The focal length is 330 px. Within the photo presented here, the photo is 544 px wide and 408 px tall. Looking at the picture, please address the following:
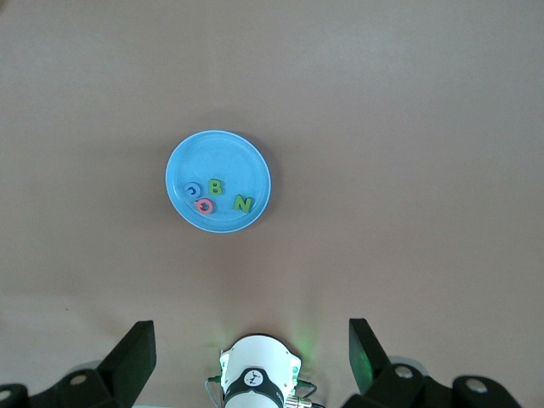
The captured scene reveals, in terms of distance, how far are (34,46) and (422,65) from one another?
0.677 metres

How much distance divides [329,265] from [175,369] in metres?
0.471

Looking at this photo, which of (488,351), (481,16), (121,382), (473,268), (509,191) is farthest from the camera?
(488,351)

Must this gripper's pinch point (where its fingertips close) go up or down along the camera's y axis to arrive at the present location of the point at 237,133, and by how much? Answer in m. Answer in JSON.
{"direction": "up", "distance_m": 0.191}

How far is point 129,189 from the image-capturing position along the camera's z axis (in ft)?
2.153

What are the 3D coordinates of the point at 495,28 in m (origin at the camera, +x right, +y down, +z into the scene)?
(0.352, -0.281, 0.518)

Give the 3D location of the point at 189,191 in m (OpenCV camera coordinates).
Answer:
(-0.165, -0.027, 0.638)

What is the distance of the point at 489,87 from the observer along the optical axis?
1.792 feet

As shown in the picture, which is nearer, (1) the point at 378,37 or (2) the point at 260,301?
(1) the point at 378,37

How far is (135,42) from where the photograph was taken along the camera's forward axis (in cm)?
56.6

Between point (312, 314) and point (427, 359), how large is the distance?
286mm

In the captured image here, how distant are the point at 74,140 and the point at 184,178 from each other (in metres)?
0.227

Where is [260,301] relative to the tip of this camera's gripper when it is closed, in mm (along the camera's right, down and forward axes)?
(-19, 150, 556)

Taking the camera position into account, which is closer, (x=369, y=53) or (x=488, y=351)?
(x=369, y=53)

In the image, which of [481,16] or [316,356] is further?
[316,356]

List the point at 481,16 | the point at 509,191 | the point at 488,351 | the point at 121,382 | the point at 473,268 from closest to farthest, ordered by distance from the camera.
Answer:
the point at 121,382 < the point at 481,16 < the point at 509,191 < the point at 473,268 < the point at 488,351

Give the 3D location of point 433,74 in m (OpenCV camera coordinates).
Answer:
(0.267, -0.220, 0.547)

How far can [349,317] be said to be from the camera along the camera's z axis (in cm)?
71.5

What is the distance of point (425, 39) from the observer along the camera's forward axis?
20.90 inches

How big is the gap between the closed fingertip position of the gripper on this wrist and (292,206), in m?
0.484

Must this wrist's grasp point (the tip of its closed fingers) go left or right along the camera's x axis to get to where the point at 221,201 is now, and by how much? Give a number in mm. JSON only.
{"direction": "left", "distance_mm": 92}

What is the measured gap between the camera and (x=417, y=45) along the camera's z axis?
0.535 m

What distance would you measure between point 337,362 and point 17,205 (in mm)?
782

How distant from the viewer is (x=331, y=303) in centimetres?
70.7

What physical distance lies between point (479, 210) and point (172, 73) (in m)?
0.619

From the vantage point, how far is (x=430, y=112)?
56.7cm

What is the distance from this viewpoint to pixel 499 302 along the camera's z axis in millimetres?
676
